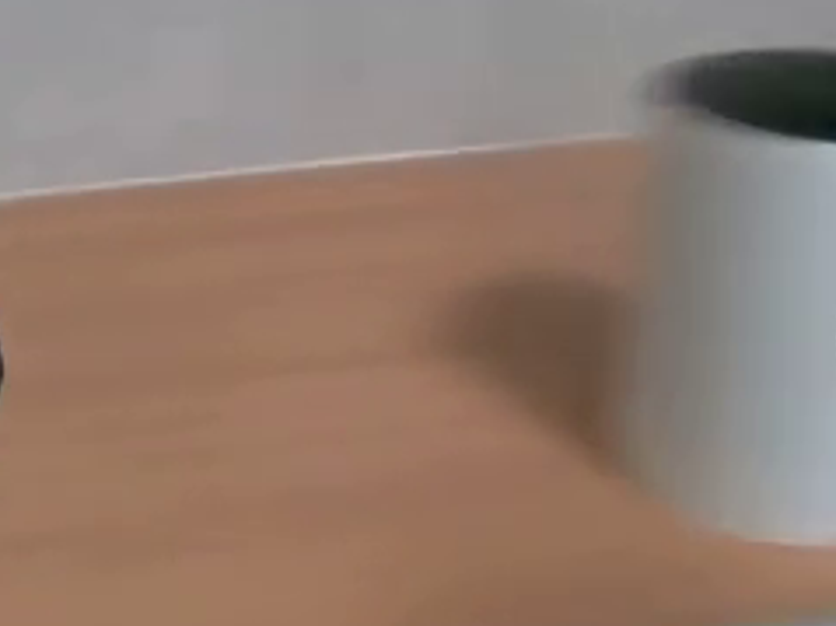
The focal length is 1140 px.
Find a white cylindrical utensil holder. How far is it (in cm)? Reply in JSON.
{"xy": [823, 148], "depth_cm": 45.8}
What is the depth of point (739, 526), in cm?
54.9
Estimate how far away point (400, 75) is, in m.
0.999
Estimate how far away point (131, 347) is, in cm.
73.2
